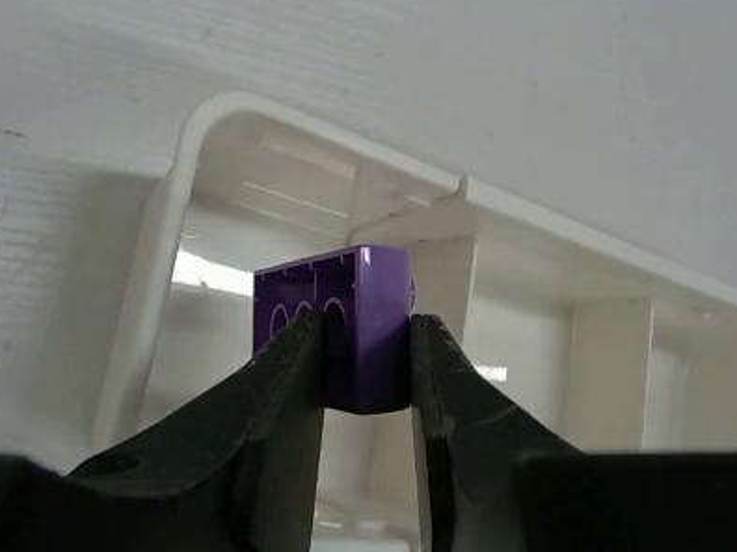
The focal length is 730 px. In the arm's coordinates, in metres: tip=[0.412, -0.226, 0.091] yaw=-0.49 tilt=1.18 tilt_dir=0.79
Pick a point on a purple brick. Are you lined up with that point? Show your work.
Purple brick: at (360, 287)
Where the gripper would land if it went straight down: (379, 329)
Offset right in the picture ≈ -0.009 m
Offset up in the picture ≈ 0.008 m
Picture right, in the arm's axes = (cos(yaw), sin(yaw)) = (cos(-0.49), sin(-0.49)) = (0.882, -0.471)
Picture up, in the arm's axes = (-sin(yaw), cos(yaw)) = (0.471, 0.882)
Move = offset right × picture right + offset up × picture up = -0.009 × (0.882, -0.471) + 0.008 × (0.471, 0.882) = (-0.004, 0.011) m
Goal = tip + move = (0.412, -0.226) + (-0.004, 0.011) = (0.408, -0.215) m
Distance to move = √((-0.004)² + 0.011²) = 0.012 m
Lined up (within 0.02 m)? 0.012 < 0.02, so yes
